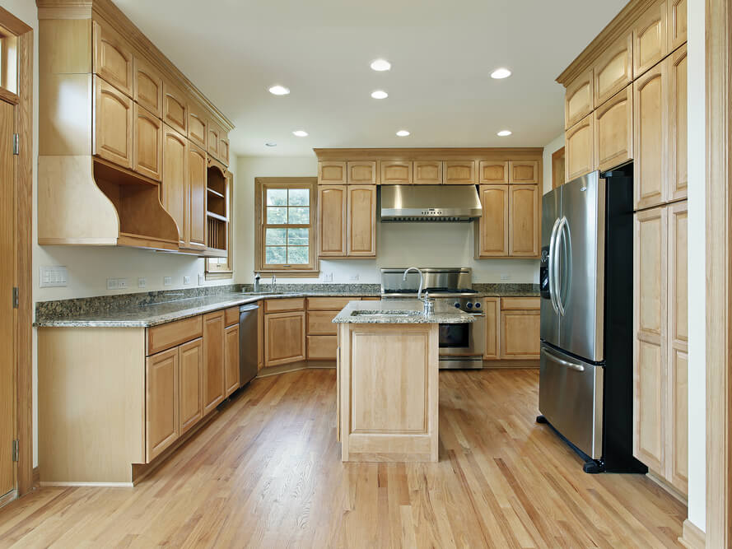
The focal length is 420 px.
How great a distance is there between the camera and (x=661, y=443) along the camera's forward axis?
211 cm

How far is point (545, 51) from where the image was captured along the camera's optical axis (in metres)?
2.83

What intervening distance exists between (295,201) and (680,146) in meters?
4.41

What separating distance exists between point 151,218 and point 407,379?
2.11 m

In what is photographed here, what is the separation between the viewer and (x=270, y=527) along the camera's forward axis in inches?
75.1

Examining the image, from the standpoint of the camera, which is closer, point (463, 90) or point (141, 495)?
point (141, 495)

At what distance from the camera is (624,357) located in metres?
2.42

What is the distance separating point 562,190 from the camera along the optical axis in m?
2.80

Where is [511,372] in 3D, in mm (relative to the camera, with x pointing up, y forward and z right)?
(-1152, 4926, 1716)

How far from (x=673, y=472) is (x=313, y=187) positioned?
4.67 m

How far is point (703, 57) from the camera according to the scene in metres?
1.66

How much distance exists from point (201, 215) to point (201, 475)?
216cm

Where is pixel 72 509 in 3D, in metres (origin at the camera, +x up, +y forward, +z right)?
(-1.14, 2.10, -1.42)

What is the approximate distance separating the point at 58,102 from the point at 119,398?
164cm

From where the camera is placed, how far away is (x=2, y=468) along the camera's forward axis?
2.11m

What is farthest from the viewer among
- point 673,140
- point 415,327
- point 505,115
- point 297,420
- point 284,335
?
point 284,335

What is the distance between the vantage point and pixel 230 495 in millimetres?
2196

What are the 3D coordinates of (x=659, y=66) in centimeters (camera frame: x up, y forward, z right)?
(107, 212, 150)

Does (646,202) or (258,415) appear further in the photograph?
(258,415)

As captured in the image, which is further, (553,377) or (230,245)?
(230,245)

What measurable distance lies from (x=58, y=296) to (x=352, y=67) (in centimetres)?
240

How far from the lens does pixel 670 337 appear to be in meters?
2.05

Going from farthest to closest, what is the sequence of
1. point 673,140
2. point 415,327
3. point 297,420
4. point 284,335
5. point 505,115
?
point 284,335 → point 505,115 → point 297,420 → point 415,327 → point 673,140
